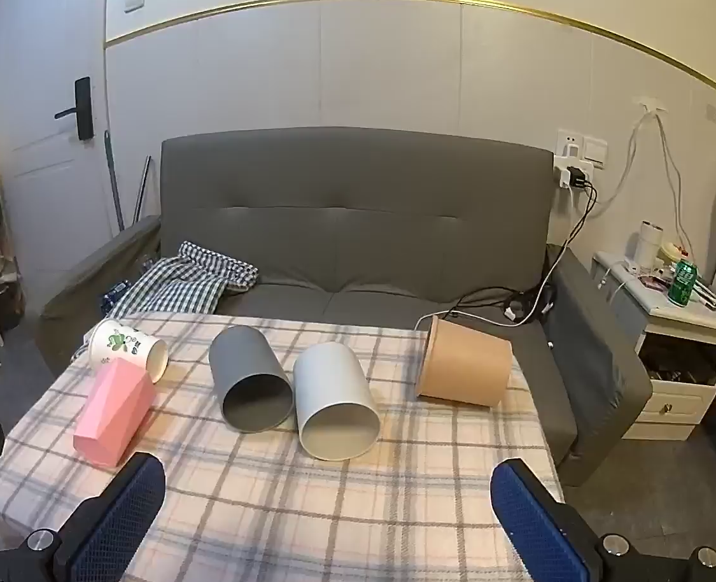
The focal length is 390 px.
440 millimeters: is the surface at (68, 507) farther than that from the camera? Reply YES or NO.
NO
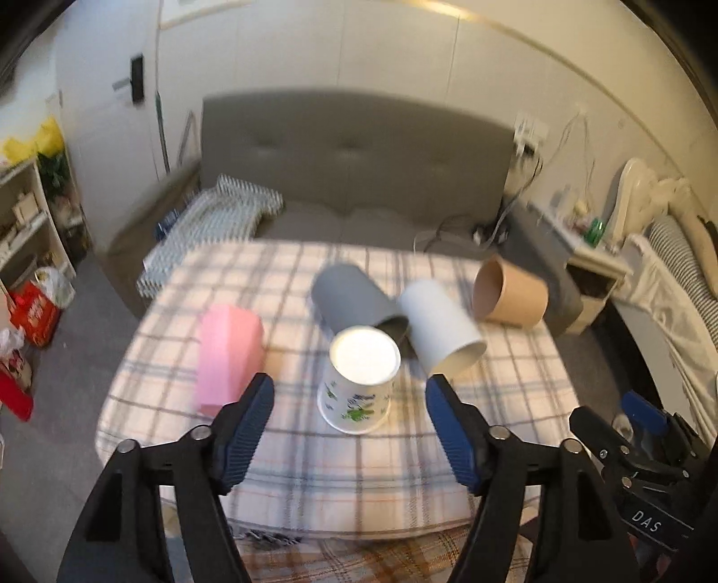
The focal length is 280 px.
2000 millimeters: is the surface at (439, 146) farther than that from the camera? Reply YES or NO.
NO
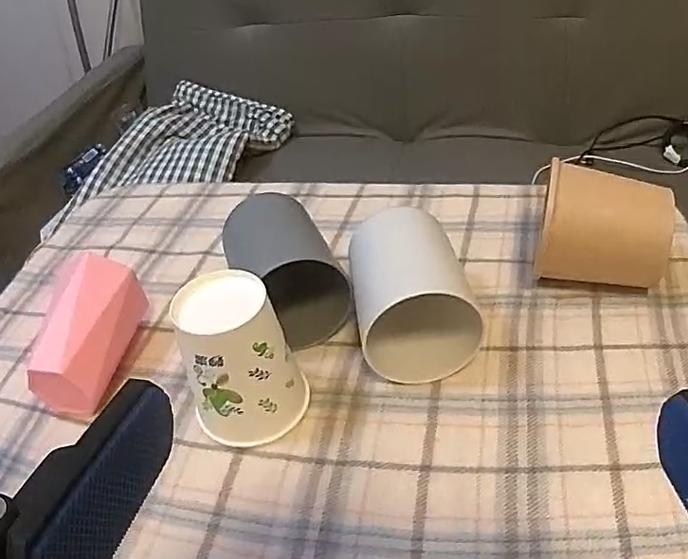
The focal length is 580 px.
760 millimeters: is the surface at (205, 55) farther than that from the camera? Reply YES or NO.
YES
